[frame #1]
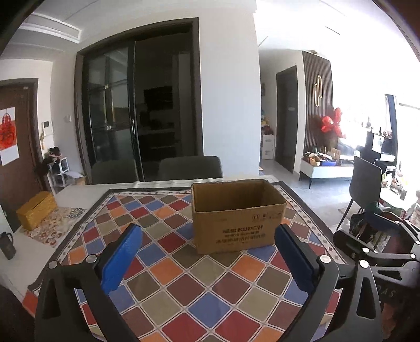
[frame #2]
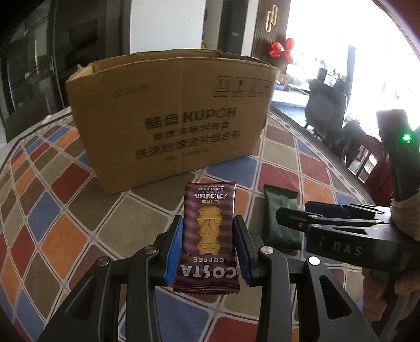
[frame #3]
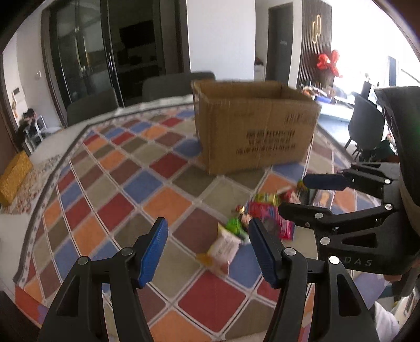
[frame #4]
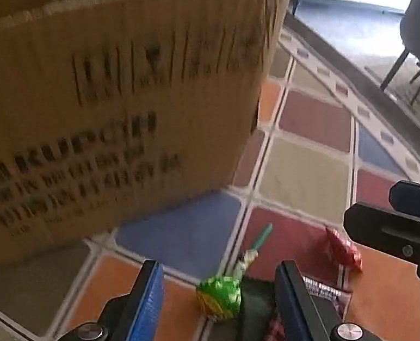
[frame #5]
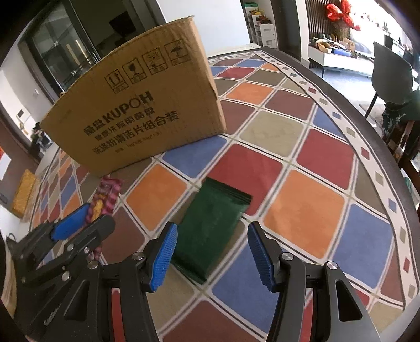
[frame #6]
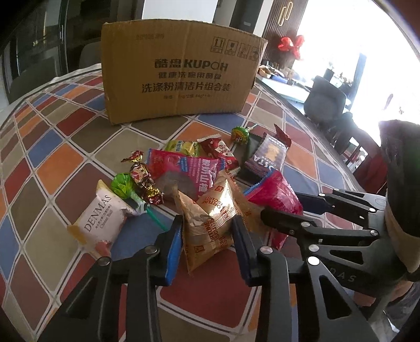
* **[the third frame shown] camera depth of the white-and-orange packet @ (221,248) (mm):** 191
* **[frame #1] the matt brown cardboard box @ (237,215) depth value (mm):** 352
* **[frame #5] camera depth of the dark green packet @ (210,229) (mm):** 136
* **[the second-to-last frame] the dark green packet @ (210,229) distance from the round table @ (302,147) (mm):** 135
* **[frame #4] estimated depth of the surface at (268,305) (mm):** 172
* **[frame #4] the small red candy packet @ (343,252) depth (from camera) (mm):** 191
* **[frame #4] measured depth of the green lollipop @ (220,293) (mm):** 164
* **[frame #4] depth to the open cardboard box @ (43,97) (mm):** 107
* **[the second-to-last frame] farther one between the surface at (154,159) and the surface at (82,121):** surface at (154,159)
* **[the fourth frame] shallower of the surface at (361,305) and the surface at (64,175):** surface at (64,175)
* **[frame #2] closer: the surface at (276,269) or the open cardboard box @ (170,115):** surface at (276,269)
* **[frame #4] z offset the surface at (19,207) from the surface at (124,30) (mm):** 39
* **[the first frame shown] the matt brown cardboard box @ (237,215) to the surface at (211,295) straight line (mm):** 194
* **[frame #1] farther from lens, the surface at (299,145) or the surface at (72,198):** surface at (299,145)
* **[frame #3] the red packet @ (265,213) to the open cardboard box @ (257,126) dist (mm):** 138
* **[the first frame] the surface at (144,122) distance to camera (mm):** 2161
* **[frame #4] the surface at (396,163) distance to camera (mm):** 275
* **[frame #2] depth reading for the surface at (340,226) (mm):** 79
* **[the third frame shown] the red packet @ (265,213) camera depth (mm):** 235
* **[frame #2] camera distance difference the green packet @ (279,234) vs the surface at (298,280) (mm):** 92
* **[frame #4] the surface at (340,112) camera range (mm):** 311
